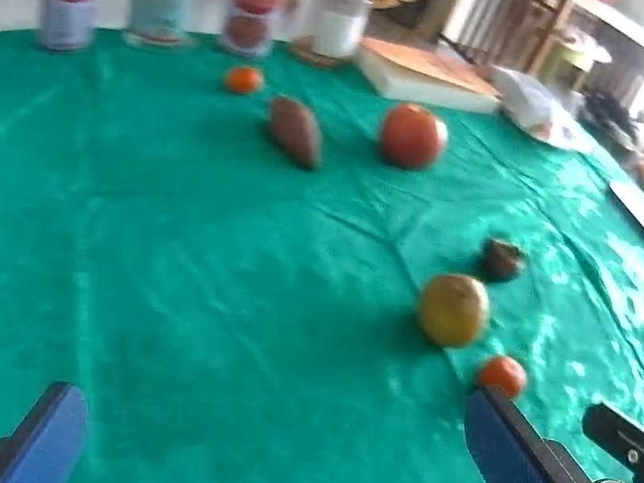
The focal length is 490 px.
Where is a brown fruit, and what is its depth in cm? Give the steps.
Position in the image: (294, 126)
Opposite edges: (269, 133), (320, 133)
Apparent size = 320 - 269 = 51 px
Physical size ≈ 4.6 cm
Depth = focal length * physical size / apparent size = 490 * 4.6 / 51 = 44.2 cm
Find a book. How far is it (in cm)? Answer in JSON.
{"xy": [404, 73], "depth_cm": 58.2}
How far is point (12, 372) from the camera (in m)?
0.229
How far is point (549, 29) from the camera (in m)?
1.709
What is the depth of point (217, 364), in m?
0.270
